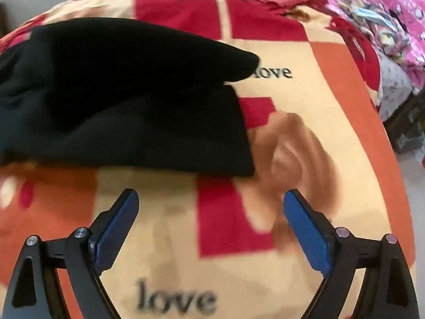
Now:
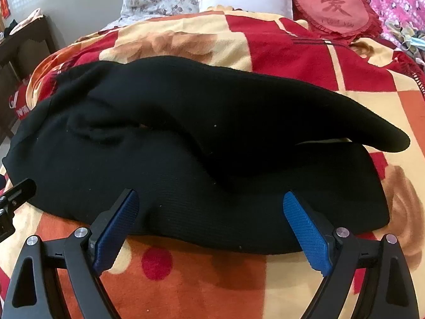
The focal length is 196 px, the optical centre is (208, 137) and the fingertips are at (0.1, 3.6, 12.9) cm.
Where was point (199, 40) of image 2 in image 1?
[93, 11]
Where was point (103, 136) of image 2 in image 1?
[14, 99]
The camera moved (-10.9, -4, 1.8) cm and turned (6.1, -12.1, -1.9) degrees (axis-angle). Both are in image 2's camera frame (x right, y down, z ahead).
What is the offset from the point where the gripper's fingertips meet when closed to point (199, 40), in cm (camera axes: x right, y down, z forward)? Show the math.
Same point in image 1: (93, 11)
Lens distortion: too large to triangulate
Depth by eye ≈ 26.5 cm
Right of the camera ≈ -1.3 cm
Down from the camera ≈ -14.4 cm
Offset = (right, down, depth) − fingertips = (-1.3, -14.4, 26.5) − (0.1, 3.6, 12.9) = (-1.4, -18.0, 13.6) cm
Between the fingers? no
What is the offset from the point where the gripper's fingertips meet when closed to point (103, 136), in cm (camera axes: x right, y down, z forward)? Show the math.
Same point in image 1: (14, 99)
Lens distortion: too large to triangulate
Depth by eye ≈ 21.3 cm
Right of the camera ≈ -12.7 cm
Down from the camera ≈ -0.1 cm
Offset = (right, down, depth) − fingertips = (-12.7, -0.1, 21.3) − (0.1, 3.6, 12.9) = (-12.8, -3.7, 8.4) cm
Between the fingers? no
